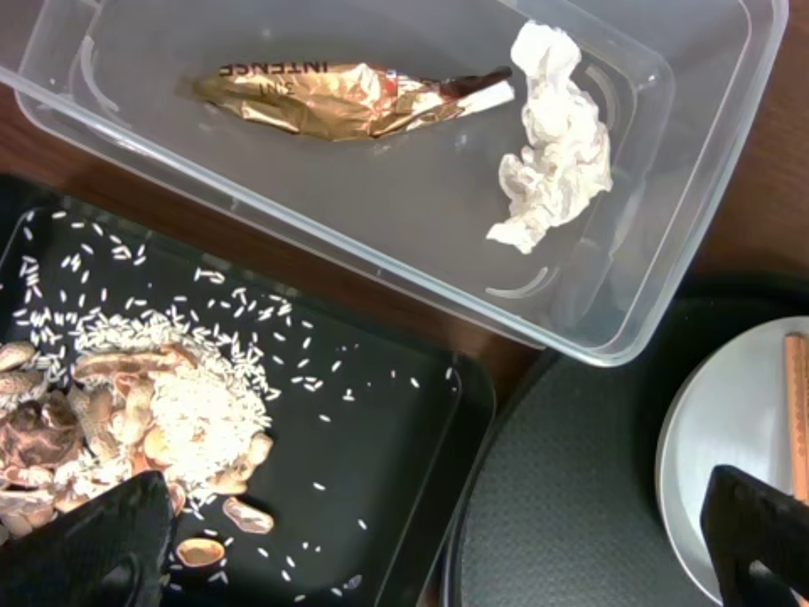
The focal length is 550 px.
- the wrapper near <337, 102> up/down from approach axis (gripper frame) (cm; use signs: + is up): 4
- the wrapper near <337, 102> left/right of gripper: left
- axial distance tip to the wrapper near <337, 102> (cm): 22
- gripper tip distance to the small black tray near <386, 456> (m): 0.22
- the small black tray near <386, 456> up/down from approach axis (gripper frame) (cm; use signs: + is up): -14
